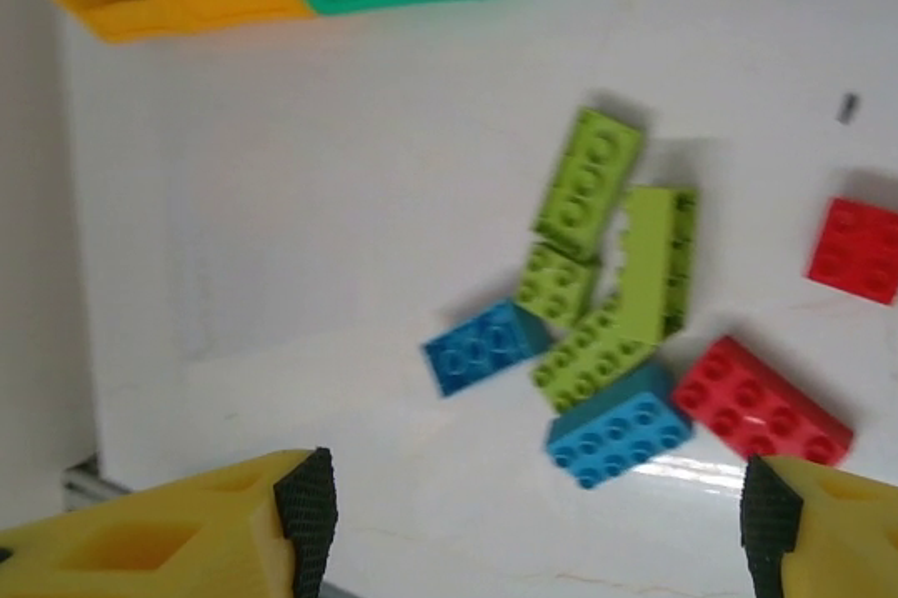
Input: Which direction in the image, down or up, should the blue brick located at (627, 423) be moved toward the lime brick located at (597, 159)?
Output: up
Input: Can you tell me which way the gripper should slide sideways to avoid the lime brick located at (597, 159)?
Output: left
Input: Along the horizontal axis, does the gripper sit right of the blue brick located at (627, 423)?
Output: no
